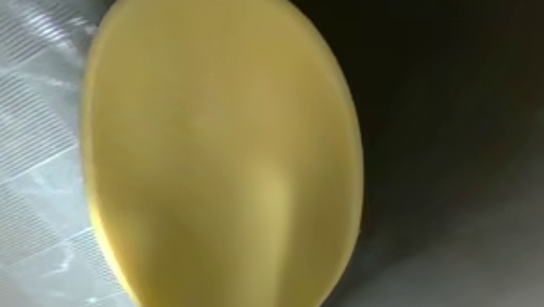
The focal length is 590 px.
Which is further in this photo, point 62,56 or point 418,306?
point 418,306

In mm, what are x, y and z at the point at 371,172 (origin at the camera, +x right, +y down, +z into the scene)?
(12, 2, 76)

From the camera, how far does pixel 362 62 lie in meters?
0.068

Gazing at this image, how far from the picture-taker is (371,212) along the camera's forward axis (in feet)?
0.260

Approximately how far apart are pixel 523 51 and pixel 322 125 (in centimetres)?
2.3

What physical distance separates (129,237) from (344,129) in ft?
0.106

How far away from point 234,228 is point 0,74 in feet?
0.115

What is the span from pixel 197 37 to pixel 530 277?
57 mm

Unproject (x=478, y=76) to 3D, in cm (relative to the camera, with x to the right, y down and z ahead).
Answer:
(2.3, -0.9, 6.9)

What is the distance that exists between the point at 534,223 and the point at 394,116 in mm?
25

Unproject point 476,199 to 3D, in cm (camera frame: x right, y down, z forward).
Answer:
(2.6, 0.6, 7.8)

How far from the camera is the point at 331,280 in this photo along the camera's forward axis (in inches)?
3.21

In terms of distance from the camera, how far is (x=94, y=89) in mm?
69

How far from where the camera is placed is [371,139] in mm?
74

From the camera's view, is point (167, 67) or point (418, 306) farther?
point (418, 306)

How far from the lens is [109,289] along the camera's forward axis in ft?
0.288

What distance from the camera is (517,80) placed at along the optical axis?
0.069 meters

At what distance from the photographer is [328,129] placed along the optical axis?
0.071 meters

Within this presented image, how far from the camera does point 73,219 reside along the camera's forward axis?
0.264ft
